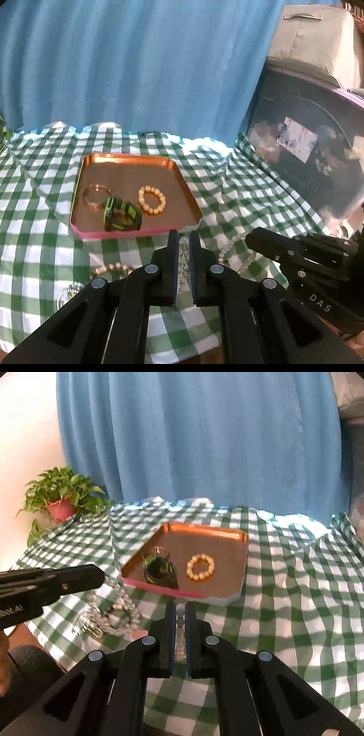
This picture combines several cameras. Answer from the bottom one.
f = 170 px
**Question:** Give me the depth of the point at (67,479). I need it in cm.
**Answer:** 56.2 centimeters

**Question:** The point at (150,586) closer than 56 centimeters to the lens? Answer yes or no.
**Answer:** Yes

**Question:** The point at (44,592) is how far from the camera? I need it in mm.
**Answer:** 80 millimeters

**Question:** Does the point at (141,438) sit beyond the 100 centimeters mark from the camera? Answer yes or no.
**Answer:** No

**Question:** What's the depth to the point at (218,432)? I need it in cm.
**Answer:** 43.5 centimeters

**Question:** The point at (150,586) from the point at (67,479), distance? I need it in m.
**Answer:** 0.623 meters

